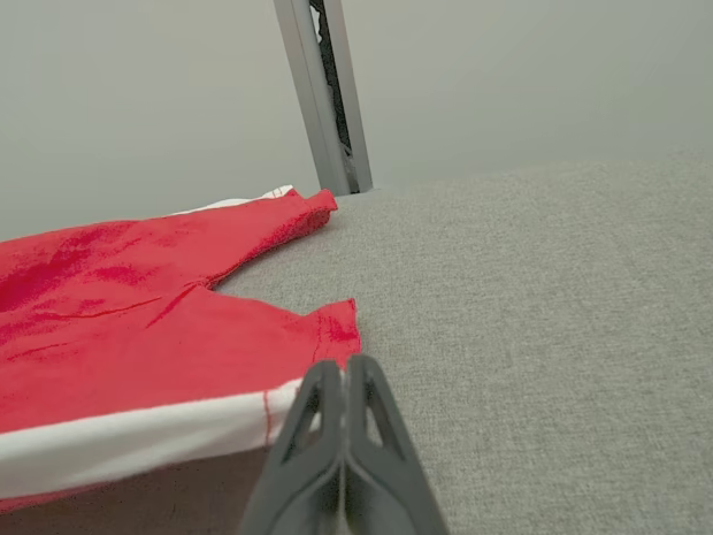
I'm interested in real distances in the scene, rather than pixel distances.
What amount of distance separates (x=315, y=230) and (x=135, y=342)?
0.453ft

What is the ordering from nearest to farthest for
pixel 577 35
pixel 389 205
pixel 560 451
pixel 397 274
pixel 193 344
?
pixel 560 451, pixel 193 344, pixel 397 274, pixel 389 205, pixel 577 35

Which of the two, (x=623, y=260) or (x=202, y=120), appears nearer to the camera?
(x=623, y=260)

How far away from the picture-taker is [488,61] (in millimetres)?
648

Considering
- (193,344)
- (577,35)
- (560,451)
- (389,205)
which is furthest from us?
(577,35)

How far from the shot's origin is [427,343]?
24.0cm

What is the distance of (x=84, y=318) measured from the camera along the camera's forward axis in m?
0.29

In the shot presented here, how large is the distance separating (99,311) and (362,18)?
0.47m

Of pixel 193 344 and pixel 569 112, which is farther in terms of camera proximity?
pixel 569 112

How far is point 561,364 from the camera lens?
0.711 feet

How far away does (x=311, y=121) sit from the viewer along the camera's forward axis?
686mm

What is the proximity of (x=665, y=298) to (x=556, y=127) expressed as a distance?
0.48 meters

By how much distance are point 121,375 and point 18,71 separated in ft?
1.87

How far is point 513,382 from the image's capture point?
213 millimetres

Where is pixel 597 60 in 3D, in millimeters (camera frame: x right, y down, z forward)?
(258, -221, 641)

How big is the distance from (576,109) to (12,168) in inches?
26.91

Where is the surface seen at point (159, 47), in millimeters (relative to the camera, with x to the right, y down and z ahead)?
(-218, -241, 641)

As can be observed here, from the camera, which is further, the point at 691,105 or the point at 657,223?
the point at 691,105

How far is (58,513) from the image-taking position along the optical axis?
193 millimetres

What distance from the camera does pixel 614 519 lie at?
0.16 meters

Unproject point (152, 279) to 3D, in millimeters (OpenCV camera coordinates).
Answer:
(-114, 6, 313)

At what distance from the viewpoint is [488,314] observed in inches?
9.89

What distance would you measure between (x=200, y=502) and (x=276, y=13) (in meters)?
0.56
